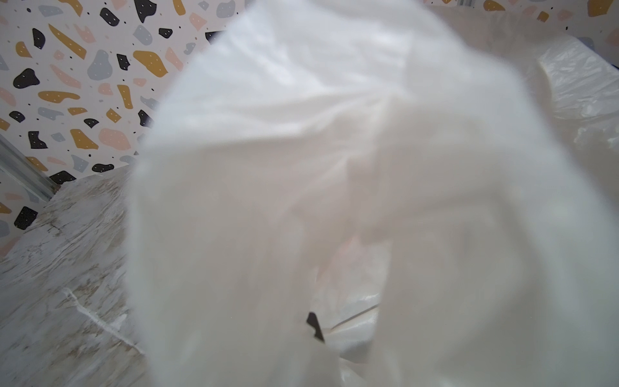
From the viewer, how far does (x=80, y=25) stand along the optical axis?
0.422m

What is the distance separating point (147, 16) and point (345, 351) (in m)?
0.657

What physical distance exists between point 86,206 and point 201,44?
416mm

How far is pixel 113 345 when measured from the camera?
0.255 m

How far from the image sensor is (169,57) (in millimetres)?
493

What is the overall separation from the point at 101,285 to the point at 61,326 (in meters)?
0.055

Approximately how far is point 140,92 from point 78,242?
33.4cm

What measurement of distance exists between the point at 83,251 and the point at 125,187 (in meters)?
0.168

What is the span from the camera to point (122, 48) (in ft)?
1.509

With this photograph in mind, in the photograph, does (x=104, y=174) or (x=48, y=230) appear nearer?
(x=48, y=230)

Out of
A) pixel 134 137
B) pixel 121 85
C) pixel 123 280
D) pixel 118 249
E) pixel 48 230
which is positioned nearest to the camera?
pixel 123 280

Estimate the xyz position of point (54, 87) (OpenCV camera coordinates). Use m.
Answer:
(-0.531, -0.231, 0.459)

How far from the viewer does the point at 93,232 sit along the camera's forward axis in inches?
15.75

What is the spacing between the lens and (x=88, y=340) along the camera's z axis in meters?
0.264

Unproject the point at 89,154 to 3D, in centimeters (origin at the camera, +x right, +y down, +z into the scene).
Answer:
(-54.9, -11.8, 55.0)

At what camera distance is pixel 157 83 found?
51.3 centimetres

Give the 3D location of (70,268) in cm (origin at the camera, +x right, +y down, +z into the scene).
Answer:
(-37.9, 9.6, 34.8)

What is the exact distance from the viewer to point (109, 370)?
0.781 feet

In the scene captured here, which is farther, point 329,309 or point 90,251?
point 90,251

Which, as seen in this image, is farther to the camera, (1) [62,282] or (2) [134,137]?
(2) [134,137]

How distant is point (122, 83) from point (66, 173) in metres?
0.277

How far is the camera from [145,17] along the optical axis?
44.4 centimetres

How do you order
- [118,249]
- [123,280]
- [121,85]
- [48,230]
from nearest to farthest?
[123,280] → [118,249] → [48,230] → [121,85]
